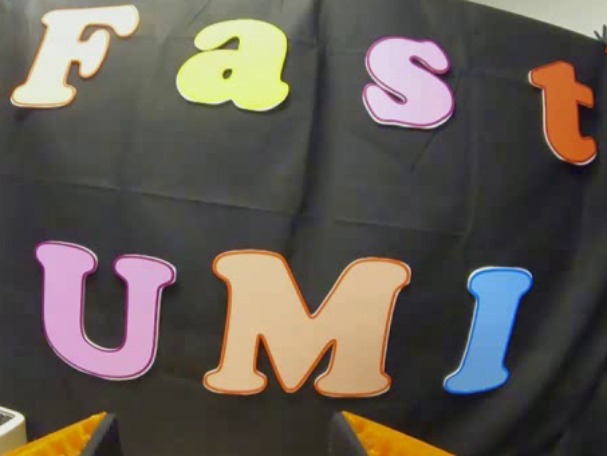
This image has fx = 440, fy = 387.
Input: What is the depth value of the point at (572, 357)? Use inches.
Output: Around 29.0 in
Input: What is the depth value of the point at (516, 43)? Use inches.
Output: Around 30.4 in
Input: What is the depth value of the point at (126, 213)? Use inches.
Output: Around 28.6 in
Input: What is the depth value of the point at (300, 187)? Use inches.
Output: Around 29.0 in
